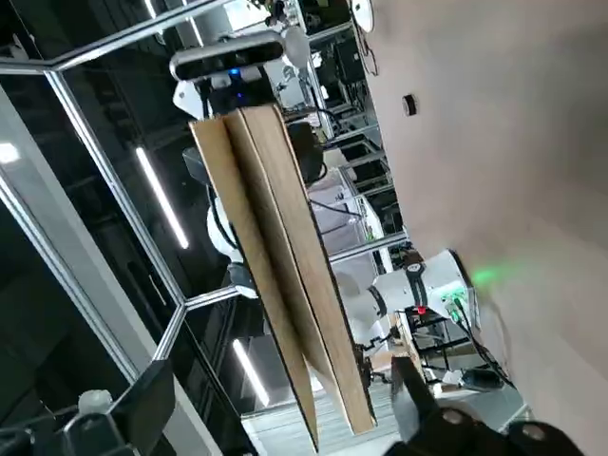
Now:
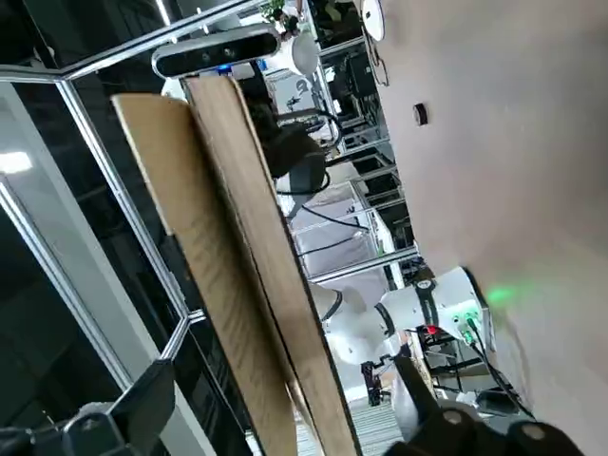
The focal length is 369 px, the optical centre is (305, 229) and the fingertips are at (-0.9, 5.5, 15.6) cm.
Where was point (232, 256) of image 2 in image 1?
[266, 255]
